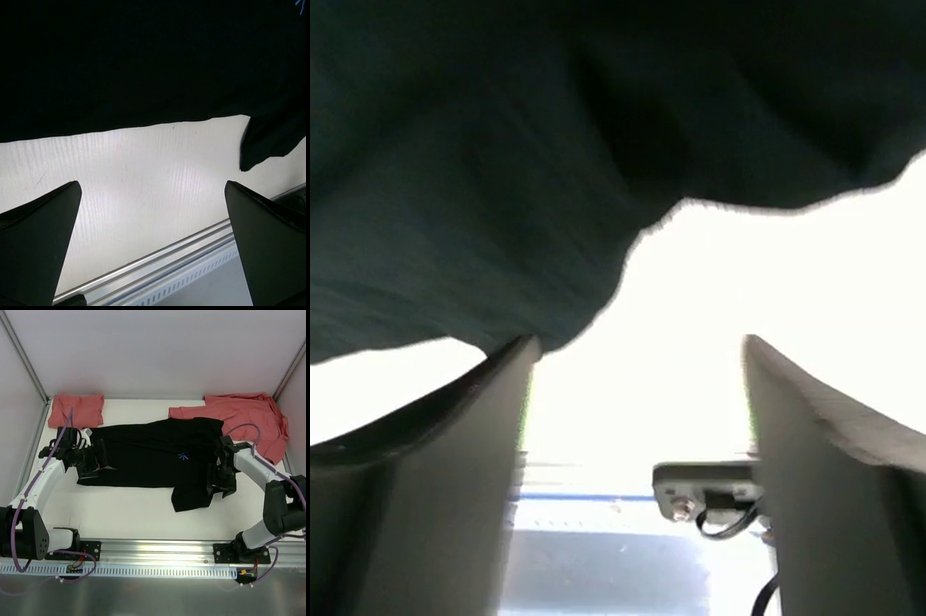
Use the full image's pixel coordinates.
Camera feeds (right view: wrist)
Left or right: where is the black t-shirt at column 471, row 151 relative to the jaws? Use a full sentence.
The lateral correction needed for the black t-shirt at column 471, row 151 is to the left.
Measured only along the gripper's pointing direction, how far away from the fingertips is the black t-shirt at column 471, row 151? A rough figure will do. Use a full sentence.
For the fingertips to be even with the black t-shirt at column 471, row 151, the arm must advance 0.04 m.
